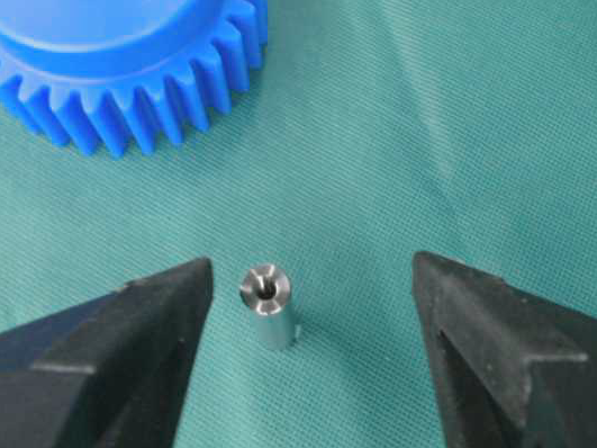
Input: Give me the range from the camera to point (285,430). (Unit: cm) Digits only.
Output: 19
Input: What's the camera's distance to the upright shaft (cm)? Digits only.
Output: 16
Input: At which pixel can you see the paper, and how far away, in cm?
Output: can't see any paper
